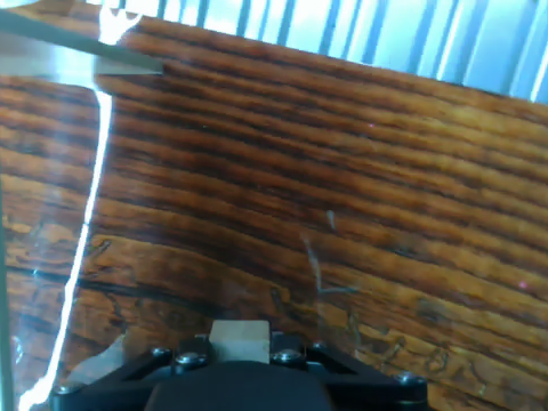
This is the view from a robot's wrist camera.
(1) Compute the depth of the point at (x=347, y=340) in camera coordinates.
Solution: 0.580 m
(2) How far does the point at (x=485, y=123) lie from the point of view of this shot?
Solution: 0.520 m
(3) I need the actual distance from the point at (x=324, y=214) to the point at (x=42, y=110), not the on-screen one.
Solution: 0.347 m
(4) In this picture, how far from the camera is the point at (x=540, y=178)?
Solution: 0.522 m
(5) Say the depth of the point at (x=347, y=280).
Solution: 0.570 m
(6) Need depth of the point at (x=324, y=214) from the camera.
Solution: 0.562 m
(7) What distance separates the point at (x=97, y=194) from the camera?
Solution: 0.597 m
